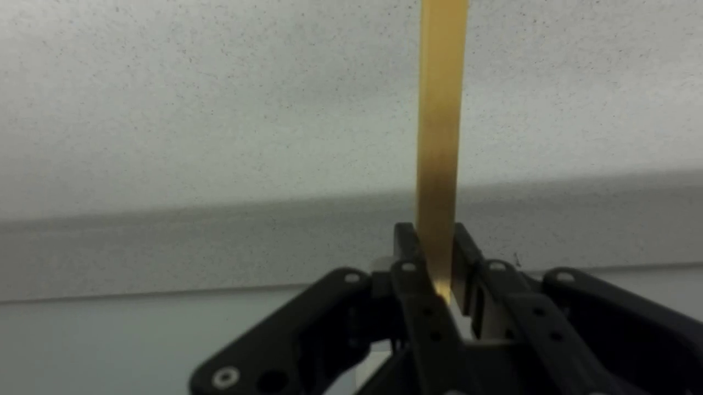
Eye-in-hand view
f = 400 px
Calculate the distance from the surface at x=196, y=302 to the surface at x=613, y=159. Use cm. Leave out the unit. 52.9
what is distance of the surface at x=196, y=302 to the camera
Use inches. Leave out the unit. 20.5
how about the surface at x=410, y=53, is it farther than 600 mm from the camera No
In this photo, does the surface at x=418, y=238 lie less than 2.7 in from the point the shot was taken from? No
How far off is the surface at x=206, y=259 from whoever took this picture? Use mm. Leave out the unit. 540
